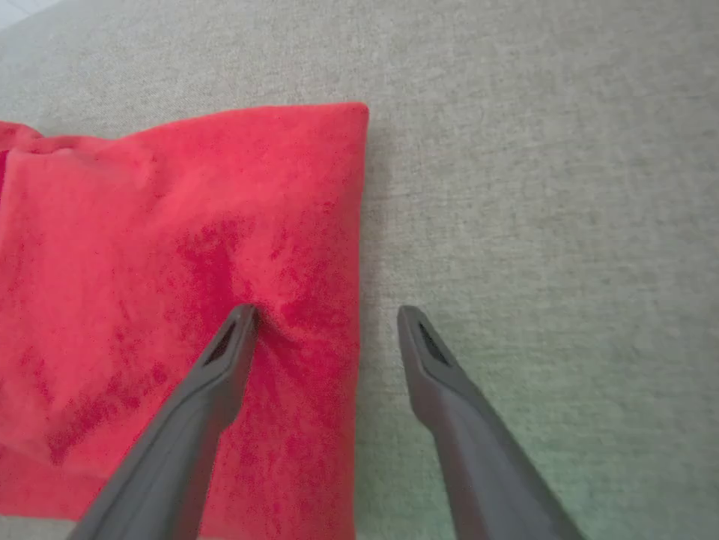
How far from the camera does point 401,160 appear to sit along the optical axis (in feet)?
0.43

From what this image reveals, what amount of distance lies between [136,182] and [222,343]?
0.252ft

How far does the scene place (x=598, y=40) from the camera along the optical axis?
0.13 m

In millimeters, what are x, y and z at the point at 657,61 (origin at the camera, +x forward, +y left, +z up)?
(126, -99, 69)

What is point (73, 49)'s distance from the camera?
0.725ft

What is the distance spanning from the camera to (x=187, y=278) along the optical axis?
0.368 ft

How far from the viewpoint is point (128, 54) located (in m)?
0.20

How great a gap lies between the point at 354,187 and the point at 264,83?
0.08m

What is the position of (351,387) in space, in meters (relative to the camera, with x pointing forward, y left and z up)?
(0.110, 0.003, -0.035)

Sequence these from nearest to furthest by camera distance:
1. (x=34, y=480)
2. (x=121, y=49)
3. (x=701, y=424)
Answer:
(x=701, y=424) < (x=34, y=480) < (x=121, y=49)

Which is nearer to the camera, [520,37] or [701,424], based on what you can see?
[701,424]

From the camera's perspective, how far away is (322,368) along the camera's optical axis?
10.9cm

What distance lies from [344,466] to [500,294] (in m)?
0.07

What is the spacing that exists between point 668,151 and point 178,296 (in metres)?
0.16

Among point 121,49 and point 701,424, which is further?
point 121,49

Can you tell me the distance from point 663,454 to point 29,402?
0.19m

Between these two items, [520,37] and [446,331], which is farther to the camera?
[520,37]

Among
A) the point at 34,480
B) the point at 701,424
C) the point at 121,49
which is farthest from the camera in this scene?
the point at 121,49

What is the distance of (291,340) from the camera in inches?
4.32

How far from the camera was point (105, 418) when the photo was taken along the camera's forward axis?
0.367 feet

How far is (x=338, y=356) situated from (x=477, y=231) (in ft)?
0.19

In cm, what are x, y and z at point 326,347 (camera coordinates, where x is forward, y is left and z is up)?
(11.0, 1.0, -2.3)

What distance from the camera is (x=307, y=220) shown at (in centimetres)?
11.1
